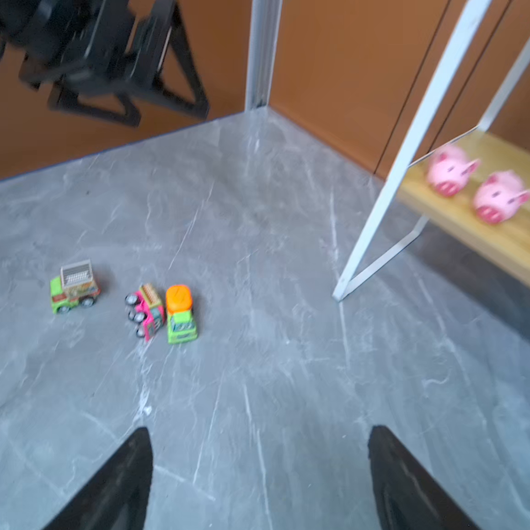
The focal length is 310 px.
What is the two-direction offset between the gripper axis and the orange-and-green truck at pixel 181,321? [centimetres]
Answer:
Move 7.7 cm left and 10.0 cm down.
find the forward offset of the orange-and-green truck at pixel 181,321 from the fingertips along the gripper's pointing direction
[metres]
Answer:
0.193 m.
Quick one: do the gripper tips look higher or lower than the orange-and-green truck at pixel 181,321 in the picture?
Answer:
The gripper tips are lower in the picture.
